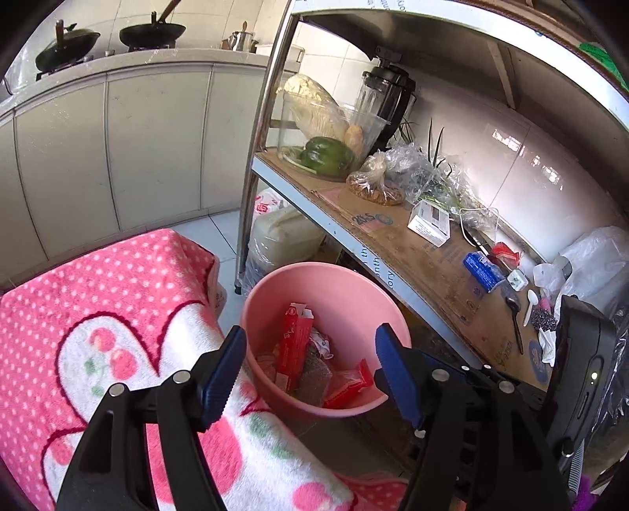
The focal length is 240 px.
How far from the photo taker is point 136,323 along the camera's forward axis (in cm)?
19.0

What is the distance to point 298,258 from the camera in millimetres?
628

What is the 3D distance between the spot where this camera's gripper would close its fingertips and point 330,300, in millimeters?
282

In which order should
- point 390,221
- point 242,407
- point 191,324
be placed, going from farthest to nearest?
point 390,221, point 191,324, point 242,407

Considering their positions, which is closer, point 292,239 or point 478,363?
point 478,363

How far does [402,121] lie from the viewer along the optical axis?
507 mm

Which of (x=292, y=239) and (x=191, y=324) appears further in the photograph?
(x=292, y=239)

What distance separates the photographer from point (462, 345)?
270 millimetres

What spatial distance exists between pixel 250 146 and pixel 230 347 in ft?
1.739

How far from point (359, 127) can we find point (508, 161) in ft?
1.300

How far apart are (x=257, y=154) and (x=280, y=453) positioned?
54.0 centimetres

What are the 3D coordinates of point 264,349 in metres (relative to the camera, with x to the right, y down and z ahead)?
(-0.085, 0.145, 0.407)

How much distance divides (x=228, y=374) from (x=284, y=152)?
1.540 ft

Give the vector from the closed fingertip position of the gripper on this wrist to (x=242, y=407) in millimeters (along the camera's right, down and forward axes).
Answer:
(-54, 75, 31)

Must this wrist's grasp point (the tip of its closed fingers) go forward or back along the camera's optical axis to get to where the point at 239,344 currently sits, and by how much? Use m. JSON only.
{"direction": "back", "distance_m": 0.025}

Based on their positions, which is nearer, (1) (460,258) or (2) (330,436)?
(1) (460,258)

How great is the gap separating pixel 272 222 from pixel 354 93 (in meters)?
0.567

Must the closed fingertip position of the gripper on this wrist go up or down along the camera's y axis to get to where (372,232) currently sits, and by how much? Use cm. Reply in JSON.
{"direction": "up", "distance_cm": 8.6}

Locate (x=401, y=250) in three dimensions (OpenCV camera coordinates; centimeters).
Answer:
(13.0, -2.4, 33.7)

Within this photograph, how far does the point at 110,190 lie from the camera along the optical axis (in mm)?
650

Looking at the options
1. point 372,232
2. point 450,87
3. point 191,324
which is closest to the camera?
point 191,324

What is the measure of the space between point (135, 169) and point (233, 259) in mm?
557

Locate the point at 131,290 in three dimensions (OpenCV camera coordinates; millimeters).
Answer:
(-198, 25, 209)

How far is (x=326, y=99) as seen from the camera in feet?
1.361

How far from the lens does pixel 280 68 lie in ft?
1.252

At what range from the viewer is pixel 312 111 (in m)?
0.420

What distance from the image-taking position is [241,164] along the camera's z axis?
101.4cm
